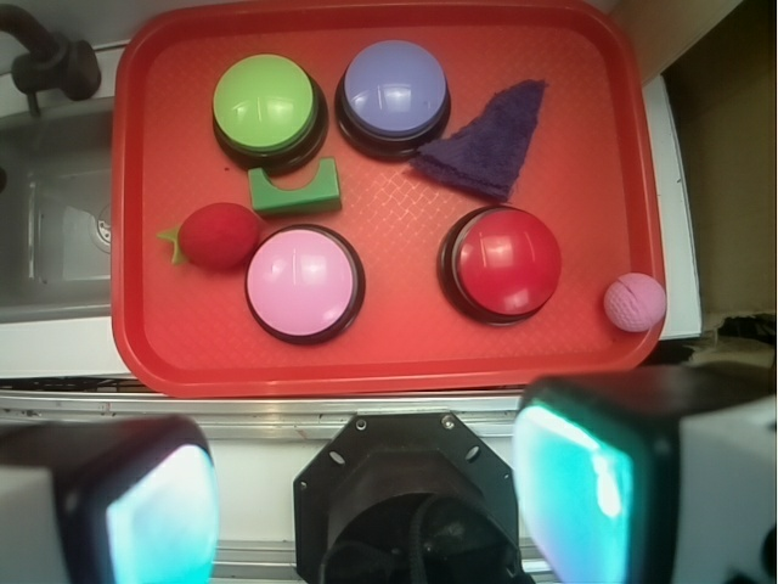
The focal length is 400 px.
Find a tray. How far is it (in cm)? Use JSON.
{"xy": [190, 340], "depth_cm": 29.5}
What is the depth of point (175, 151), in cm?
30.2
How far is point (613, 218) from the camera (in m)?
0.31
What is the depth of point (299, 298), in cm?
27.2
